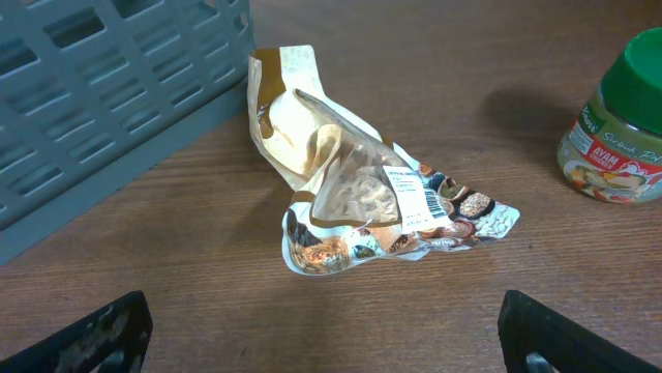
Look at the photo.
The gripper backs away from the jar at (610, 148) by moving to the left.
To line up with the snack pouch at (378, 207), the gripper should sidestep right.
The way the snack pouch at (378, 207) must go, vertically in the frame, to land at the jar at (610, 148) is up.
